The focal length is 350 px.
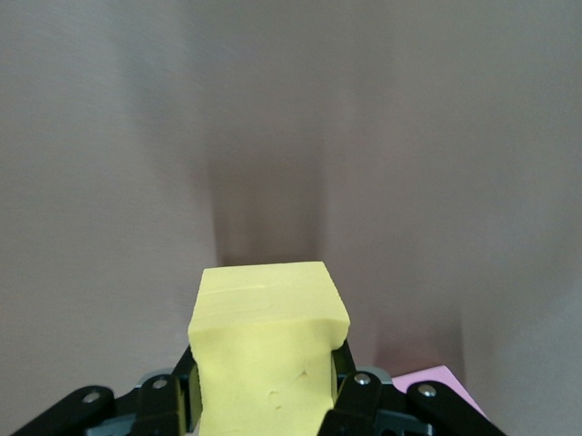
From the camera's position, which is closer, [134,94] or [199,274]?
[134,94]

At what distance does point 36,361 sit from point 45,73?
16.4 cm

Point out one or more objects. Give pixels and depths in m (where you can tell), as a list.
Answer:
- lone pink block [436,379]
- yellow block [268,355]: 0.126 m

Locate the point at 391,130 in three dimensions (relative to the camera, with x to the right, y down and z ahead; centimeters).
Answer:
(5.9, -5.4, 21.2)

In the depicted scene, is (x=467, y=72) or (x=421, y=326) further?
(x=421, y=326)

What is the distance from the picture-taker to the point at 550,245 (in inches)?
10.04

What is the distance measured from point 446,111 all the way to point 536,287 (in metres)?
0.154

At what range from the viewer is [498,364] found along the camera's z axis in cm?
27.4

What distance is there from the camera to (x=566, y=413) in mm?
301

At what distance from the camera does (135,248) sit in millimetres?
202

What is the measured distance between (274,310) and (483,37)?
203 mm

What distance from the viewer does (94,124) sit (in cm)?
18.2

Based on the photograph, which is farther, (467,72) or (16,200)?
(467,72)

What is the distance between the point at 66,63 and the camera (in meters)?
0.173

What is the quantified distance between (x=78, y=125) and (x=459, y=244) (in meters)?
0.242

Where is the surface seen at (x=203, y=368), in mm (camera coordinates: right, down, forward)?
(-32, 53, 125)

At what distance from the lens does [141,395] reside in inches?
4.22

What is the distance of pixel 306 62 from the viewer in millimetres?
194
